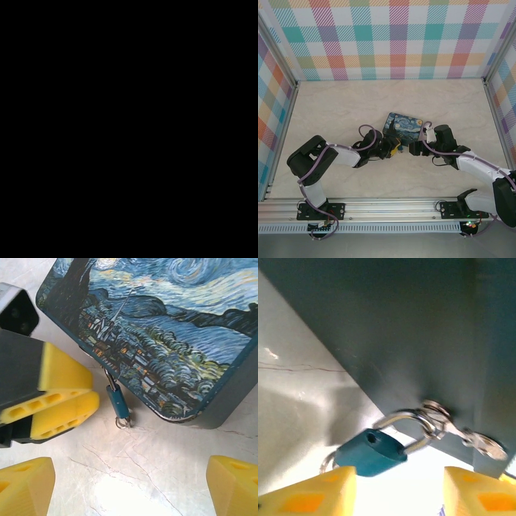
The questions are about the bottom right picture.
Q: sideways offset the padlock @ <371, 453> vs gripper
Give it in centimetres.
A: 1.1 cm left to line up with the padlock @ <371, 453>.
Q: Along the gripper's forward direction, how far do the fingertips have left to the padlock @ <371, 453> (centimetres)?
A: Roughly 0.5 cm ahead of the tips.
